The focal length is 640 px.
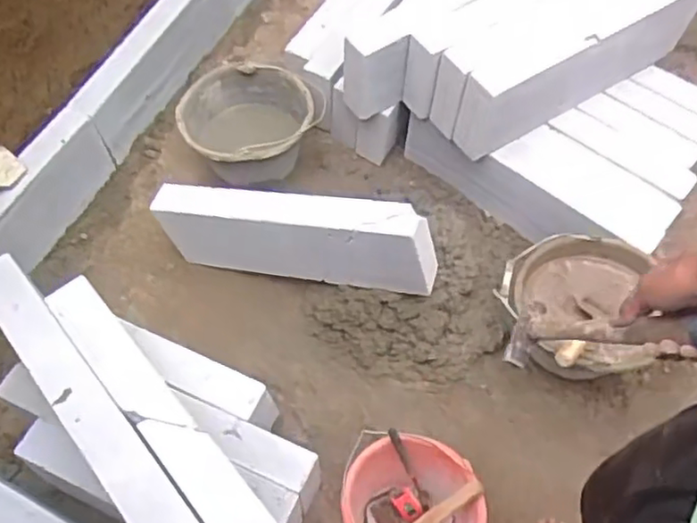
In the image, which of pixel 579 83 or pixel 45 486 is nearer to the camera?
pixel 45 486

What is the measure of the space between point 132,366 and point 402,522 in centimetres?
58.6

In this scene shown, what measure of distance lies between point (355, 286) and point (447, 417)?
334 millimetres

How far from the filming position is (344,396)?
4.419 ft

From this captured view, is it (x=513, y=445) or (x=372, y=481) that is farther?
(x=513, y=445)

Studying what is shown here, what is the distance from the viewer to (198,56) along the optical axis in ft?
6.005

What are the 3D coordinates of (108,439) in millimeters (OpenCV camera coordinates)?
(-350, 259, 913)

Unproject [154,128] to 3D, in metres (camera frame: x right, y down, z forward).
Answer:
(-0.503, -0.344, 1.655)

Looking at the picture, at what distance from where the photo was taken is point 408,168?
1594mm

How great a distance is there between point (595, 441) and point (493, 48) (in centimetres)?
81.5

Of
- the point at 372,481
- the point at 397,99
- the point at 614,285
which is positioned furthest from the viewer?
the point at 397,99

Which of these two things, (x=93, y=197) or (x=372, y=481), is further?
(x=93, y=197)

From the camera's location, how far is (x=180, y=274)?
1.508m

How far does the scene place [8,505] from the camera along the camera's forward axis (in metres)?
1.030

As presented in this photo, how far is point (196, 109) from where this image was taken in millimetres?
1523

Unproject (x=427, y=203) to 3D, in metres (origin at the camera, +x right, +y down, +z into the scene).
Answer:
(0.186, -0.135, 1.528)

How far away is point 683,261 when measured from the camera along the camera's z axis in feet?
2.037

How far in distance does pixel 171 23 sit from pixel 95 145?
0.419m

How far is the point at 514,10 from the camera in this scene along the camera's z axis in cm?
137.5

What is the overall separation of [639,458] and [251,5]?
1.687m

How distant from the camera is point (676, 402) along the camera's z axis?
1336 mm

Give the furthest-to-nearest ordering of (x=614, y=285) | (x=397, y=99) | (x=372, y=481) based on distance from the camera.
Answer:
(x=397, y=99)
(x=614, y=285)
(x=372, y=481)

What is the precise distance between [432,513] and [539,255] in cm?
54.9
